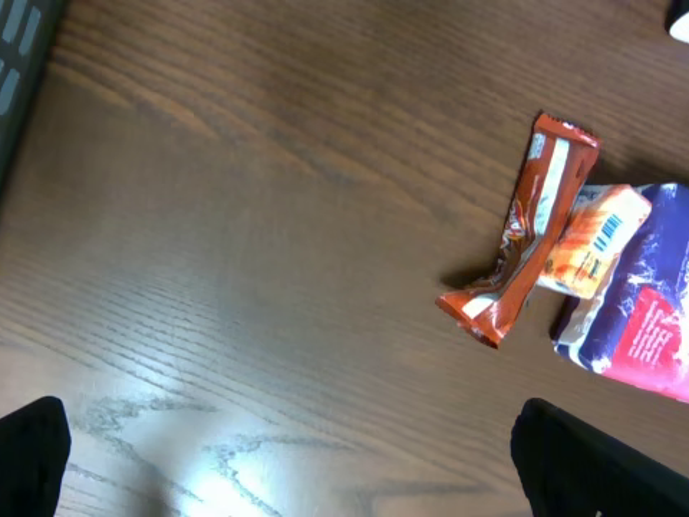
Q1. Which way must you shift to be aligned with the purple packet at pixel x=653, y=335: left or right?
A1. Right

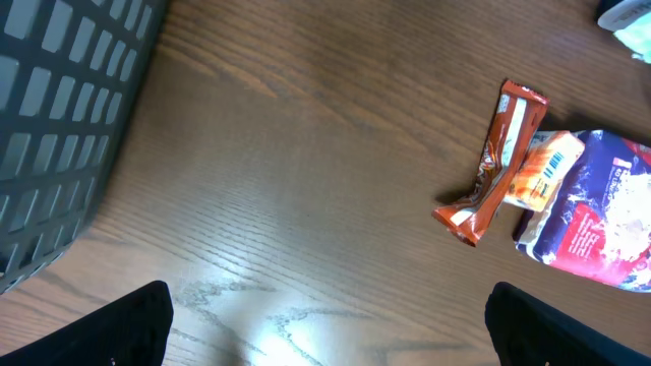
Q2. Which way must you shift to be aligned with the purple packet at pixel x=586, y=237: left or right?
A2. Right

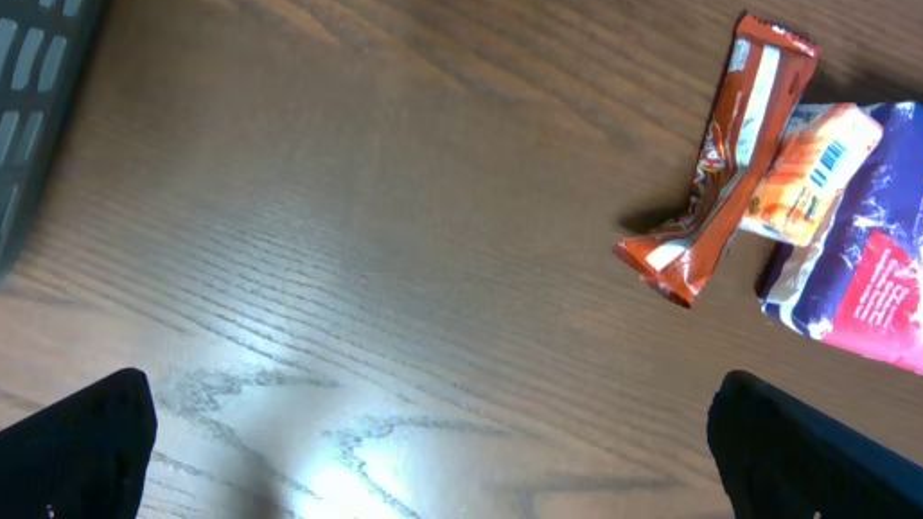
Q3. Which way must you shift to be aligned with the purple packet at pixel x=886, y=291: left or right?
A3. Right

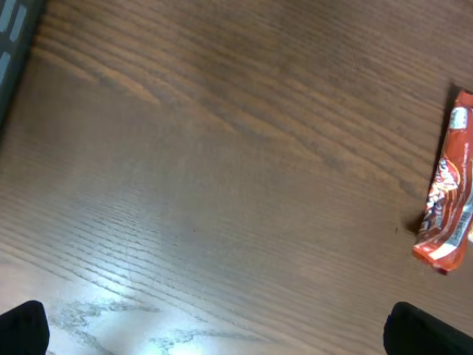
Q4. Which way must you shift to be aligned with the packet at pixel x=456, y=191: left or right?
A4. Right

